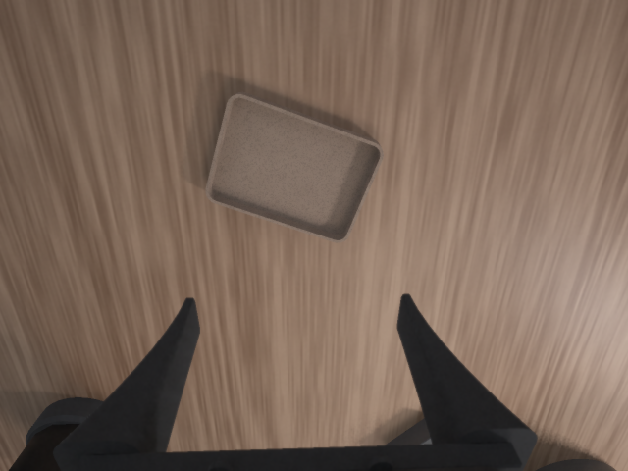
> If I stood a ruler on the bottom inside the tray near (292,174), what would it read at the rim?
about 0.3 inches
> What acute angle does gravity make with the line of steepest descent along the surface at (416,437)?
about 0°
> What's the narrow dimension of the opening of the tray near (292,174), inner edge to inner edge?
about 2.4 inches
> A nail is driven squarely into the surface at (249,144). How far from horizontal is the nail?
about 90°
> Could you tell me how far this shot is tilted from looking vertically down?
about 26°
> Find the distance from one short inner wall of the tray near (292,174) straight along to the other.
about 3.4 inches
